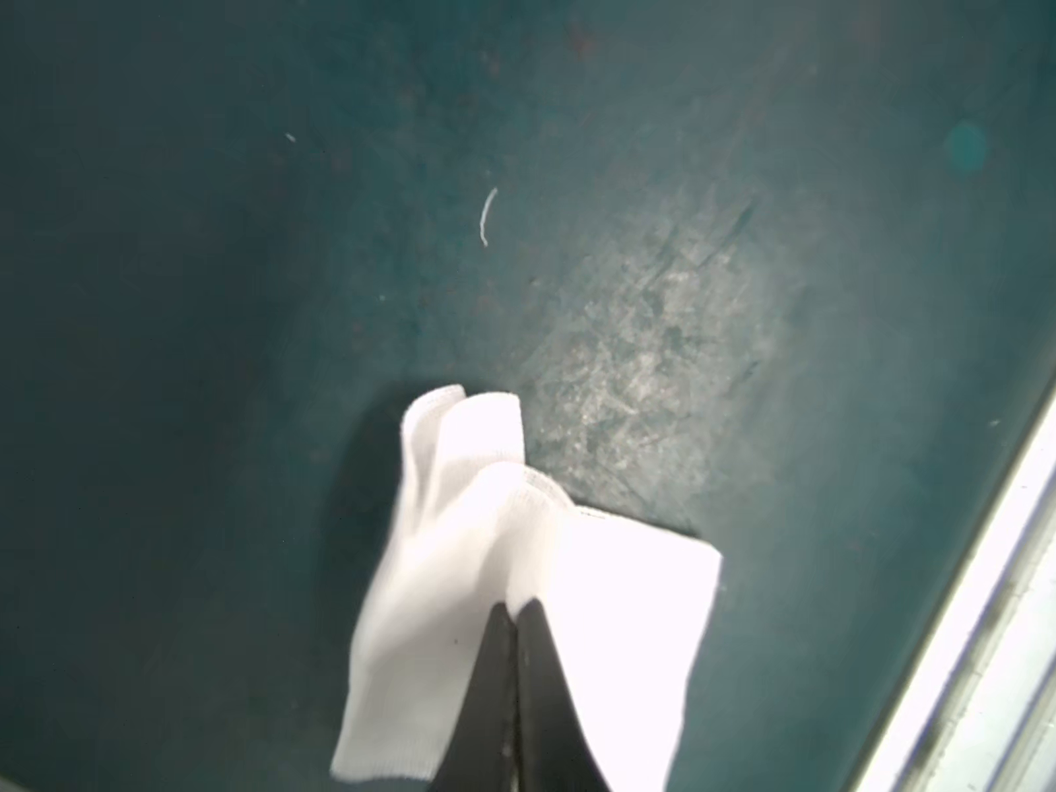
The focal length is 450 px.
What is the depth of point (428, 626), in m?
0.099
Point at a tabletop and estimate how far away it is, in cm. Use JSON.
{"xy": [162, 274], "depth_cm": 8.6}
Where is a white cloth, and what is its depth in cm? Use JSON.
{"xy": [503, 536], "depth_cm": 9.9}
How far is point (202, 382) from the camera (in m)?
0.089
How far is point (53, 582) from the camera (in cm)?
8.9
